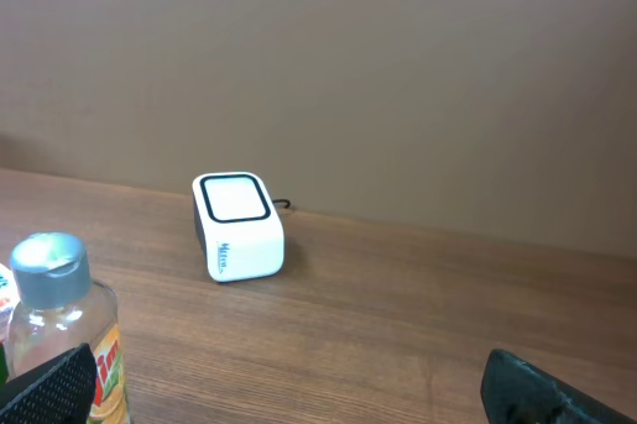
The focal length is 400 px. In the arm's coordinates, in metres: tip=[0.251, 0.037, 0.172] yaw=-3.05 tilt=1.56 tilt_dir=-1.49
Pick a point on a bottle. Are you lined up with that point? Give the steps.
Bottle: at (63, 317)
Spot straight below the gripper: below the image
Gap right in the image ≈ -0.100 m
Gap up in the image ≈ 0.078 m
Image right, in the arm's axes = (cos(yaw), sin(yaw)) = (cos(-3.05), sin(-3.05)) = (-0.996, -0.091)
Image up, in the arm's axes = (-sin(yaw), cos(yaw)) = (0.091, -0.996)
Move = gap right * image right + gap up * image up = -0.100 * (-0.996, -0.091) + 0.078 * (0.091, -0.996) = (0.107, -0.069) m
Target = tip + move = (0.251, 0.037) + (0.107, -0.069) = (0.358, -0.032) m
Length of the move = sqrt(0.107^2 + (-0.069)^2) = 0.127 m
Lined up (within 0.02 m)? 0.127 >= 0.02, so no
